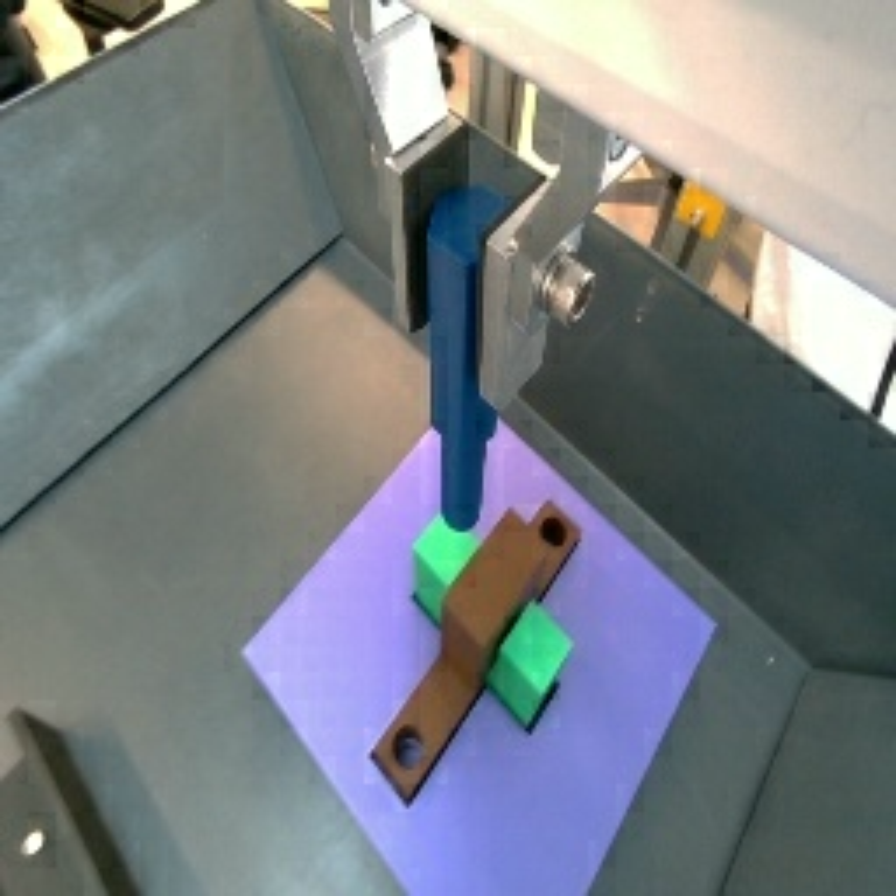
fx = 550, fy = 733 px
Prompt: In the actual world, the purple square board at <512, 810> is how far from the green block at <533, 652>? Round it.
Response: 8 cm

